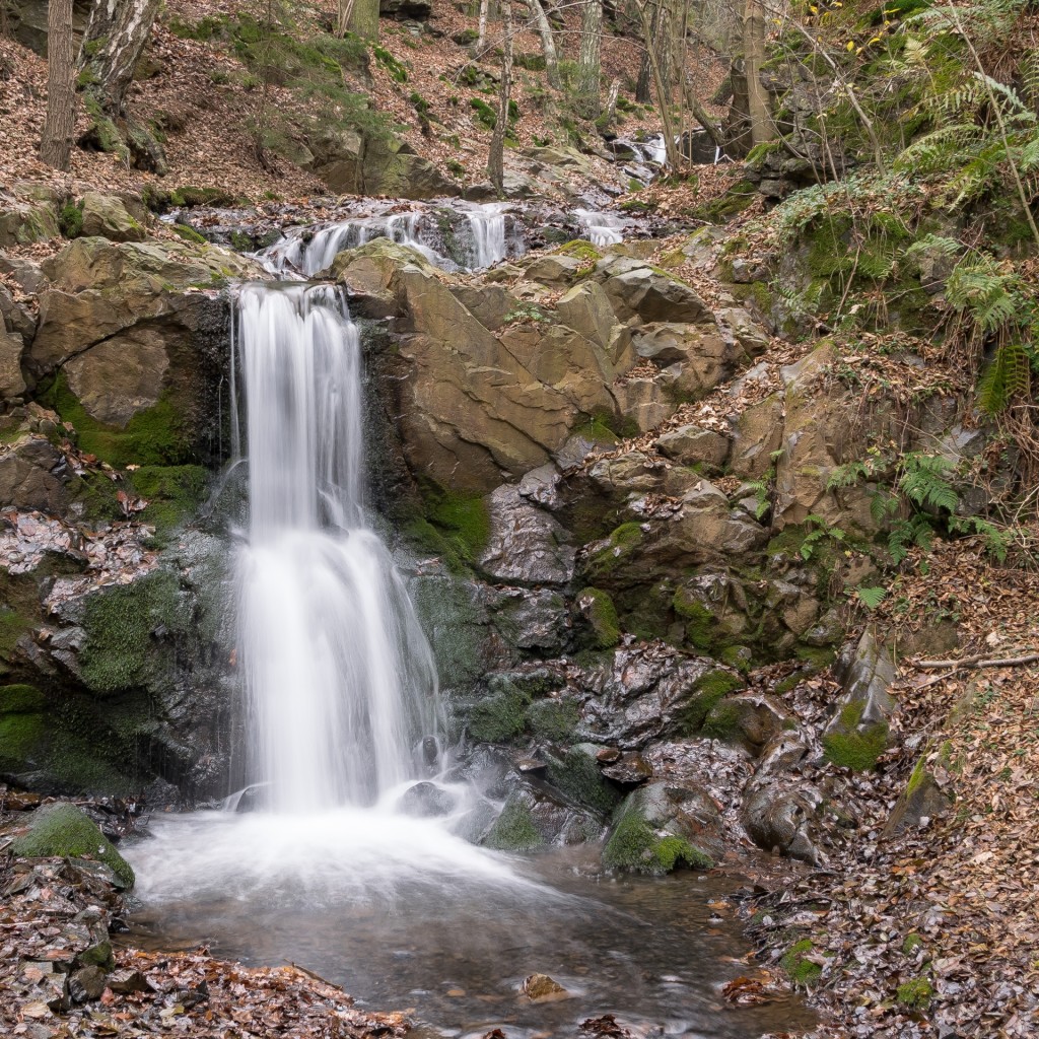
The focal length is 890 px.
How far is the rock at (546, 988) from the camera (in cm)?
509.4
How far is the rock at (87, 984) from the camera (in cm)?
443.8
